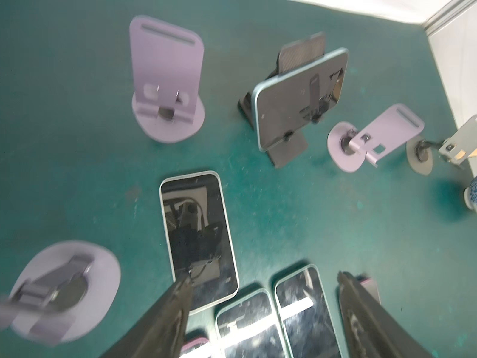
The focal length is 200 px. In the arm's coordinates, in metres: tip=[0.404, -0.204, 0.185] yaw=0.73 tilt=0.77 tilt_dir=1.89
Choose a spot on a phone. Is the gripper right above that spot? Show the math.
Phone: at (197, 229)
Where the gripper would land: (213, 247)
Gap right in the picture ~ -0.020 m
Gap up in the picture ~ 0.021 m
Picture right, in the arm's axes = (cos(yaw), sin(yaw)) = (cos(0.73), sin(0.73)) = (0.745, 0.667)
Picture up, in the arm's axes = (-sin(yaw), cos(yaw)) = (-0.667, 0.745)
Move = gap right * picture right + gap up * picture up = -0.020 * (0.745, 0.667) + 0.021 * (-0.667, 0.745) = (-0.029, 0.002) m
Goal = tip + move = (0.404, -0.204) + (-0.029, 0.002) = (0.375, -0.202) m
Distance to move = sqrt((-0.029)**2 + 0.002**2) = 0.029 m
Lined up (within 0.02 m)? 0.029 >= 0.02, so no
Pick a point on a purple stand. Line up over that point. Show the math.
Purple stand: at (167, 49)
Where the gripper would land: (213, 247)
Gap right in the picture ~ -0.060 m
Gap up in the picture ~ 0.167 m
Picture right, in the arm's axes = (cos(yaw), sin(yaw)) = (cos(0.73), sin(0.73)) = (0.745, 0.667)
Picture up, in the arm's axes = (-sin(yaw), cos(yaw)) = (-0.667, 0.745)
Move = gap right * picture right + gap up * picture up = -0.060 * (0.745, 0.667) + 0.167 * (-0.667, 0.745) = (-0.156, 0.084) m
Goal = tip + move = (0.404, -0.204) + (-0.156, 0.084) = (0.248, -0.120) m
Distance to move = sqrt((-0.156)**2 + 0.084**2) = 0.177 m
Lined up before the move (within 0.02 m)? 0.177 >= 0.02, so no
